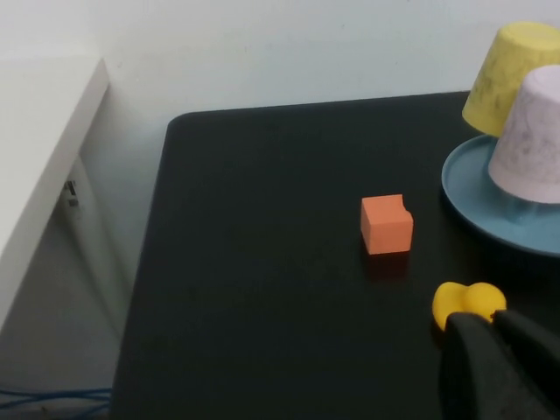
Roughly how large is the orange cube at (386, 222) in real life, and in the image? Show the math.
Real size ≈ 5.5 cm
Endpoints: (384, 196), (389, 252)
Apparent size = √((389 - 384)² + (252 - 196)²) = 56 px
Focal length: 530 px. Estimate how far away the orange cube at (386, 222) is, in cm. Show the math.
Depth = focal length · real size / apparent size = 530 · 5.5 / 56 = 52.1 cm
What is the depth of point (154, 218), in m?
0.583
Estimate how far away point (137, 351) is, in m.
0.442
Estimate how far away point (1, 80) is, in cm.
67.6
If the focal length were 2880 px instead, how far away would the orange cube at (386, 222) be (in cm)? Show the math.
Depth = focal length · real size / apparent size = 2880 · 5.5 / 56 = 282.9 cm
